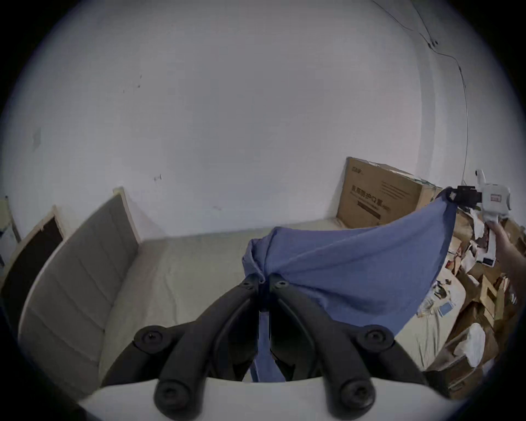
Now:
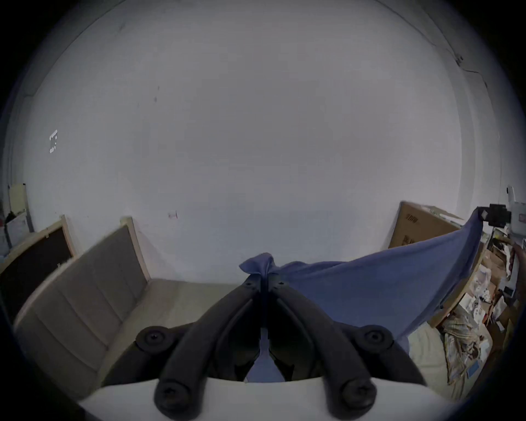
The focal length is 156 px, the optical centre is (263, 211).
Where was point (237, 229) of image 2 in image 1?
[209, 184]
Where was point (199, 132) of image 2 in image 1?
[176, 113]
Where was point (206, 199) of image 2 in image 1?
[183, 163]
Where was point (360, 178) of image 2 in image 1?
[303, 140]
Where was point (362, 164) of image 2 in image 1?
[304, 129]
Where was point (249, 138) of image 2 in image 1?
[214, 115]
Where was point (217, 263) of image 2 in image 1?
[196, 215]
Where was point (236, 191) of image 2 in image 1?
[206, 154]
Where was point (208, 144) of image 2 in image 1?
[184, 121]
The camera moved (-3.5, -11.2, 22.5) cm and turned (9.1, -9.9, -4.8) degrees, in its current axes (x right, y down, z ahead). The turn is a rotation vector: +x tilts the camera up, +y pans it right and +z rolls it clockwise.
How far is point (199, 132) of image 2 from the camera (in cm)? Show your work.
Same point in image 1: (176, 113)
Lens distortion: too large to triangulate
Depth by eye ≈ 53.3 cm
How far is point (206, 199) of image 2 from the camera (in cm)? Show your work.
Same point in image 1: (183, 163)
Lens distortion: too large to triangulate
Depth by eye ≈ 61.8 cm
